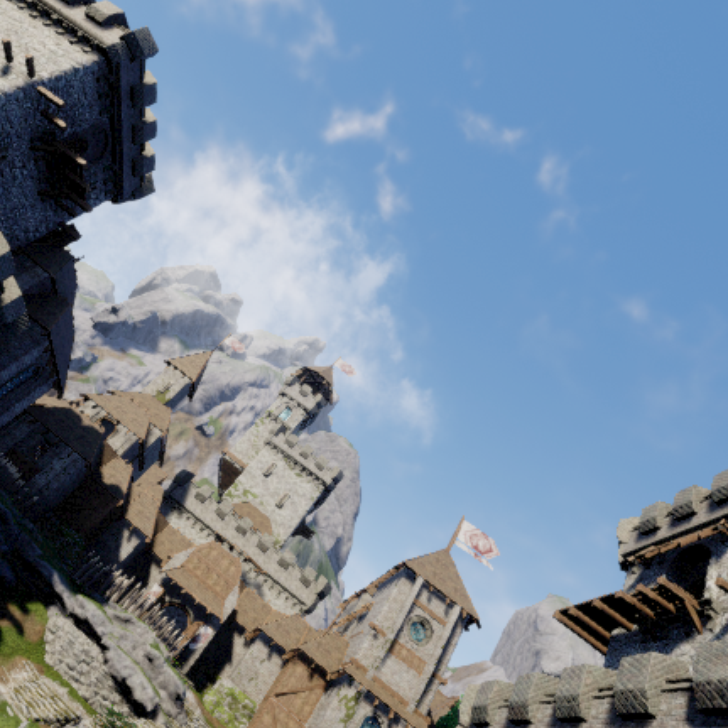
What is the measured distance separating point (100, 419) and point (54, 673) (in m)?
23.0

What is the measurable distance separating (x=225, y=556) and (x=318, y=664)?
11234mm

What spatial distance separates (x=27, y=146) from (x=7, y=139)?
139 cm

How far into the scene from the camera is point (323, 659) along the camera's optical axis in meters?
38.6

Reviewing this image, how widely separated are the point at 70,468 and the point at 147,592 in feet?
37.3

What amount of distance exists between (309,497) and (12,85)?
182 feet

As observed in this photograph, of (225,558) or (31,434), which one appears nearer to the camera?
(31,434)

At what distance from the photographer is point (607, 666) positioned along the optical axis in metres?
29.5

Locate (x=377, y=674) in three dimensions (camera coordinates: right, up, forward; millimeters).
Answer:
(678, -21496, 36828)

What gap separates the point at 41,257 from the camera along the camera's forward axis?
3235 cm

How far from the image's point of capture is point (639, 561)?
3239 centimetres

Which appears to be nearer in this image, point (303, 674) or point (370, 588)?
point (303, 674)

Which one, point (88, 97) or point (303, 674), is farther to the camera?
point (303, 674)

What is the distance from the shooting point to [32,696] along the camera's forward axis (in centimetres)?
2456

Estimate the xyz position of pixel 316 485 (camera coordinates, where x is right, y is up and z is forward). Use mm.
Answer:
(-6824, -16434, 71530)

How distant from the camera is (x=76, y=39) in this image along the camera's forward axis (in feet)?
96.9

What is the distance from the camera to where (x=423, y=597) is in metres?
41.2

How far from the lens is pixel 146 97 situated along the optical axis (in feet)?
108

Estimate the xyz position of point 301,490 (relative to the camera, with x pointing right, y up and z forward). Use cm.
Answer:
(-875, -1693, 7054)

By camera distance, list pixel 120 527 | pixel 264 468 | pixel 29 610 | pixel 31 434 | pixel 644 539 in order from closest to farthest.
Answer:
pixel 29 610, pixel 644 539, pixel 31 434, pixel 120 527, pixel 264 468

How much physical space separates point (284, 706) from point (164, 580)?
13.0 metres

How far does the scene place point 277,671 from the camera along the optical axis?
131ft

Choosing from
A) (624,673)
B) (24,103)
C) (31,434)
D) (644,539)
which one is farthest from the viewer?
(31,434)
